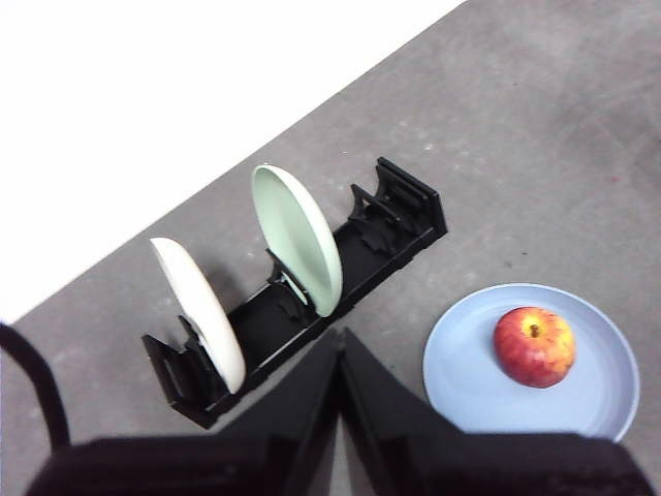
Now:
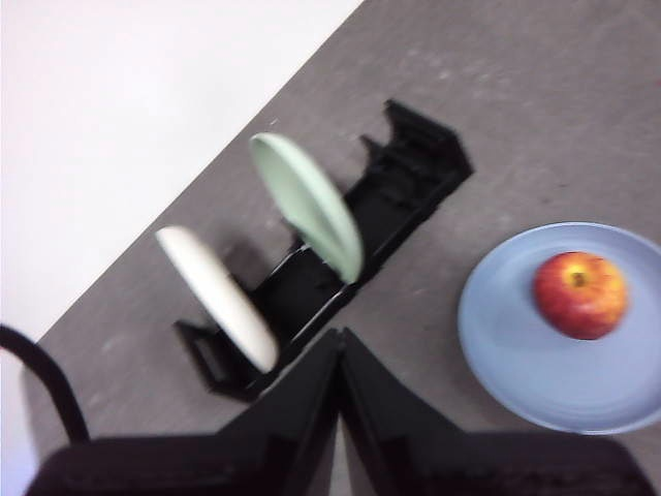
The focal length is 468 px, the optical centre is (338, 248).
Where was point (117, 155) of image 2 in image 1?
[110, 169]
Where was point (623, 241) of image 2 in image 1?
[574, 305]
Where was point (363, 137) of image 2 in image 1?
[353, 186]
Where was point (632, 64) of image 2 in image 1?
[590, 161]
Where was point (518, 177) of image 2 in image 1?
[487, 241]
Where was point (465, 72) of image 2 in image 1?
[447, 147]
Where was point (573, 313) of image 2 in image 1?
[529, 359]
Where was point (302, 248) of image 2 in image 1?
[280, 280]
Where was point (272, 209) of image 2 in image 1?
[254, 241]
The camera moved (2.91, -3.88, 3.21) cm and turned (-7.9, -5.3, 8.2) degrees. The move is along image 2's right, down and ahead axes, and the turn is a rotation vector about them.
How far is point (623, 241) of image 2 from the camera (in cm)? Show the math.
Same point in image 1: (574, 305)
Lens distortion: small
Corrected for the turn = (574, 305) rotated by (7.9, 5.3, -8.2) degrees = (632, 203)
Shift in y = 203 - 241 = -38 px
Pixels from centre = 203 - 248 = -45 px
Depth = (focal length * move down - pixels from centre * move ahead) / shift = (468 * (-3.88) - (-45) * 3.21) / (-38) = (-1815.84 - (-144.45)) / (-38) = -1671.39 / (-38) = 44.0 cm
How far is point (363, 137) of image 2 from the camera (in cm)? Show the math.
Same point in image 1: (353, 186)
Lens distortion: small
Corrected for the turn = (353, 186) rotated by (7.9, 5.3, -8.2) degrees = (383, 113)
Shift in y = 113 - 137 = -24 px
Pixels from centre = 113 - 248 = -135 px
Depth = (focal length * move down - pixels from centre * move ahead) / shift = (468 * (-3.88) - (-135) * 3.21) / (-24) = (-1815.84 - (-433.35)) / (-24) = -1382.49 / (-24) = 57.6 cm
